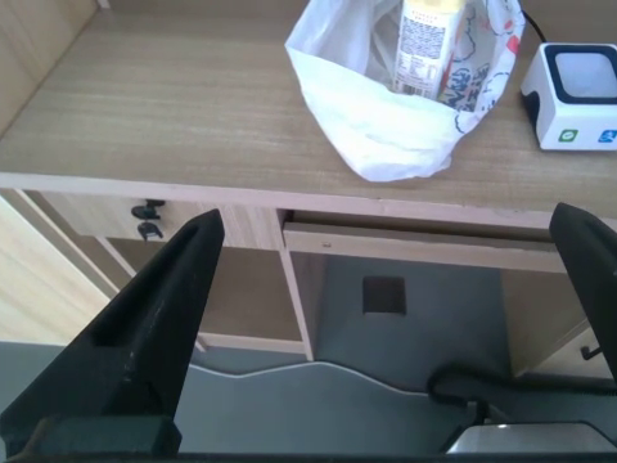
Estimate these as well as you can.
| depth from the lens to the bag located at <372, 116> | 0.41m |
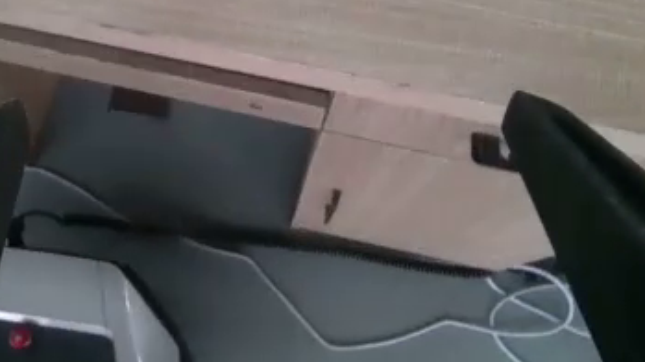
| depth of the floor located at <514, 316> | 1.17m |
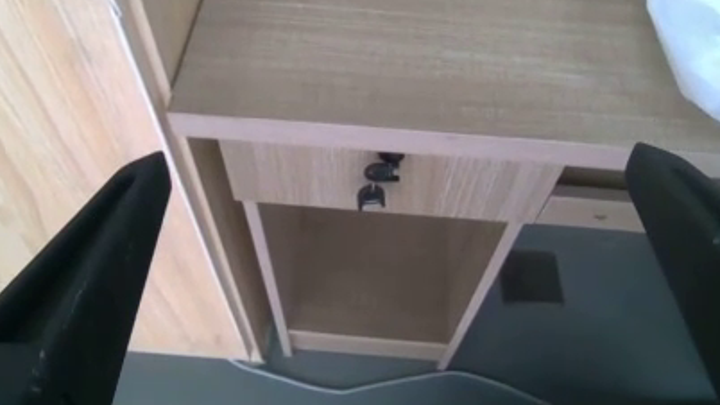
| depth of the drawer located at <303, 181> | 0.52m |
